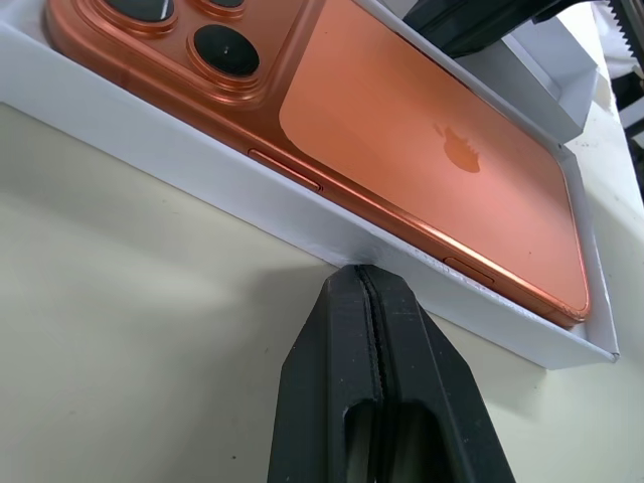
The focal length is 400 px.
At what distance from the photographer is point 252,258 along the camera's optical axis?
3.75 inches

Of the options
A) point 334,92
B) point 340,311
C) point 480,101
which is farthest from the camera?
point 480,101

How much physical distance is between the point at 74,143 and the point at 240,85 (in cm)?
3.8

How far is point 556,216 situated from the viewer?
0.141 meters

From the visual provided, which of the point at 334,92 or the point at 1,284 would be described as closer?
the point at 1,284

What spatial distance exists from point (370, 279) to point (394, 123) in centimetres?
4.8

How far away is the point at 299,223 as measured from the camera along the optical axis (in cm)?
9.2

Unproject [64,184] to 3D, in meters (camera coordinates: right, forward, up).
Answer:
(-0.053, 0.080, 0.012)

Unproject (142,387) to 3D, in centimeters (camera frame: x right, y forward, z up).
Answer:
(-3.4, 7.4, -2.7)

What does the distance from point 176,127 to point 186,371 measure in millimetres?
48

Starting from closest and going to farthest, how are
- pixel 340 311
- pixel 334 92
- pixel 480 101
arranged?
1. pixel 340 311
2. pixel 334 92
3. pixel 480 101

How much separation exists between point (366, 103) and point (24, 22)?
0.076m

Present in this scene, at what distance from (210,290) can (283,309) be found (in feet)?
0.058

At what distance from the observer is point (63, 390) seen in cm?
6.9

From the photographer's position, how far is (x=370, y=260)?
9.7cm

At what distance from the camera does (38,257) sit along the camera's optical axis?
2.94 inches

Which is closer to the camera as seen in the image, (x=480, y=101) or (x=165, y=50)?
(x=165, y=50)

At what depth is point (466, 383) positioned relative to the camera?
61mm

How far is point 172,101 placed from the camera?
77 millimetres

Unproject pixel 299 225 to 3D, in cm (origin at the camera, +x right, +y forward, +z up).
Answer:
(-0.5, 9.3, 0.4)

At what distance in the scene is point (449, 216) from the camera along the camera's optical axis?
4.00 inches

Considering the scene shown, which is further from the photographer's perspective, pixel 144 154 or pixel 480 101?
pixel 480 101
